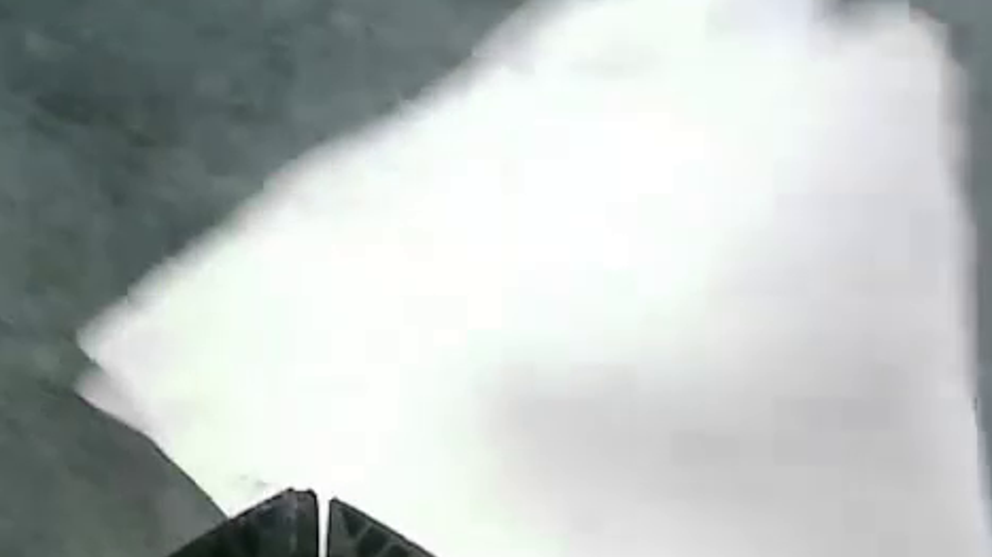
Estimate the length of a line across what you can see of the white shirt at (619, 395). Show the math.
Actual size: about 16.5 cm
Edges: (208, 493), (973, 312)
Apparent size = sqrt((973 - 208)^2 + (493 - 312)^2) = 786 px
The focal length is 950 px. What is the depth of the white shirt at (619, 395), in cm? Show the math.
Depth = focal length * actual size / apparent size = 950 * 16.5 / 786 = 19.9 cm
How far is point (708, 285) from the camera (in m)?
0.193
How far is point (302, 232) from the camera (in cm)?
18.8
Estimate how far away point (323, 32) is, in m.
0.175
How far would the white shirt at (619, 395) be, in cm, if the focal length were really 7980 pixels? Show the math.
Depth = focal length * actual size / apparent size = 7980 * 16.5 / 786 = 167.5 cm
